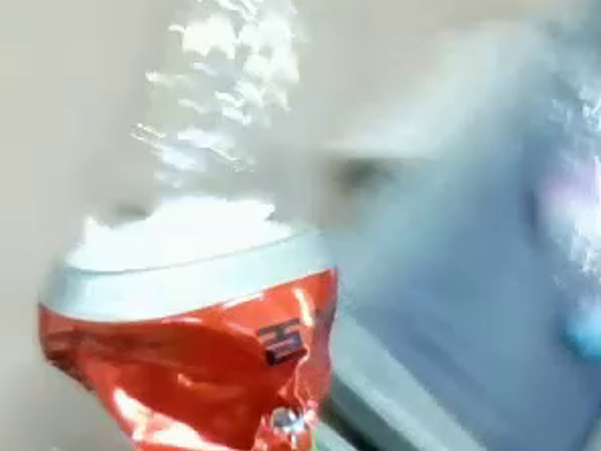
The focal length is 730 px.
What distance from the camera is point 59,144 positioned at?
0.352 meters

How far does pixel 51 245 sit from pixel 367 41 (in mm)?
212

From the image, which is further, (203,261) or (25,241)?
(25,241)

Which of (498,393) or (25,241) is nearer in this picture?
(25,241)

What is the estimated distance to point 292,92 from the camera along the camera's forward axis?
1.297ft

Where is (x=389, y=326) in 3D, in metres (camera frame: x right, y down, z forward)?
(0.047, 0.052, 0.377)

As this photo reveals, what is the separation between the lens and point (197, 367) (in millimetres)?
117

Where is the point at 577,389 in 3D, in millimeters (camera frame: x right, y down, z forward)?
(163, 91, 399)

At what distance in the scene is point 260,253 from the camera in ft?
0.394

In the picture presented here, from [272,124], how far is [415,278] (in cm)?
11.1

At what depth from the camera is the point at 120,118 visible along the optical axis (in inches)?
14.36

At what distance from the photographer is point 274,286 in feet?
0.389

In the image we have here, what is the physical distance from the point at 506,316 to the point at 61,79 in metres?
0.271

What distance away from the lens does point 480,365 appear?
387 mm

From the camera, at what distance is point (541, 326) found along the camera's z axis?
0.402 meters

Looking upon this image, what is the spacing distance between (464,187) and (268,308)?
1.013 feet

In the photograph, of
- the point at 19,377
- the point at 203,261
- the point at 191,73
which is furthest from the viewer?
the point at 191,73

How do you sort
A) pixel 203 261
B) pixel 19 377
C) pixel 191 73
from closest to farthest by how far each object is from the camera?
pixel 203 261 → pixel 19 377 → pixel 191 73

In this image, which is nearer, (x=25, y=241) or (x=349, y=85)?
(x=25, y=241)

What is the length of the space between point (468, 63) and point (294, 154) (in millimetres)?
104

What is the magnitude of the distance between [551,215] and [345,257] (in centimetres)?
18.2

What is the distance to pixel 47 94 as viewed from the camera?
357 mm

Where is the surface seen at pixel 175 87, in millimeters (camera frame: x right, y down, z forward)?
(-64, -73, 377)
